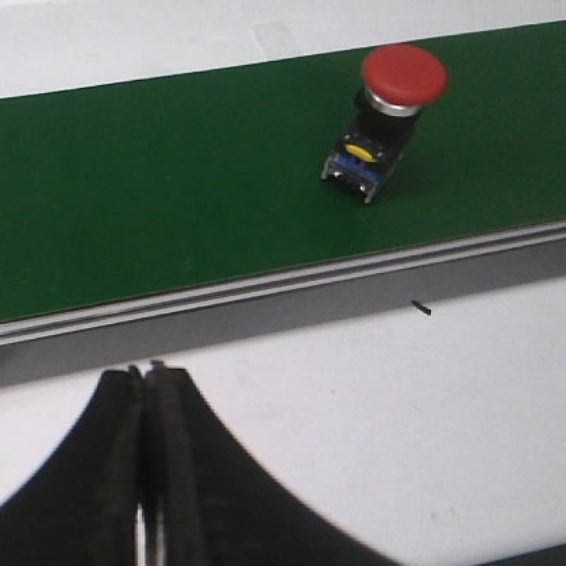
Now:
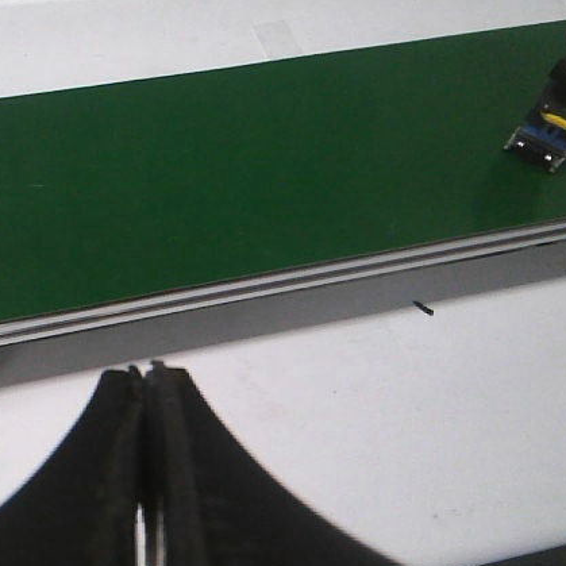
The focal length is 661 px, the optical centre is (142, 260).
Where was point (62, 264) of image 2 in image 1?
[61, 264]
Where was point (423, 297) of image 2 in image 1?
[421, 297]
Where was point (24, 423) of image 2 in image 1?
[23, 423]
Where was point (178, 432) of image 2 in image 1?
on the gripper
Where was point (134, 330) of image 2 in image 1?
[133, 330]
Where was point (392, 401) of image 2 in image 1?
[390, 401]
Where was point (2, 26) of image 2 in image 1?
[0, 26]
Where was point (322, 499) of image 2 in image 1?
[320, 499]
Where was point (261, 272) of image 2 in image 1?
[259, 272]
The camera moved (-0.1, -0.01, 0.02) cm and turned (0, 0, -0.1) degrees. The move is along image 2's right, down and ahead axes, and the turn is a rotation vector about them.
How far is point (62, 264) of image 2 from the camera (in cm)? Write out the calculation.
In image 1: (61, 264)
Lens distortion: small
Without the rotation = (61, 264) rotated by (0, 0, 0.1) degrees = (61, 264)
Parallax in x = 61 - 62 = -1 px, too small to triangulate
Depth by eye ≈ 32.8 cm
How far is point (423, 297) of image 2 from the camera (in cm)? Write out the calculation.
In image 1: (421, 297)
Lens distortion: small
Without the rotation = (421, 297) rotated by (0, 0, 0.1) degrees = (421, 297)
Parallax in x = 421 - 423 = -2 px, too small to triangulate
Depth by eye ≈ 40.6 cm
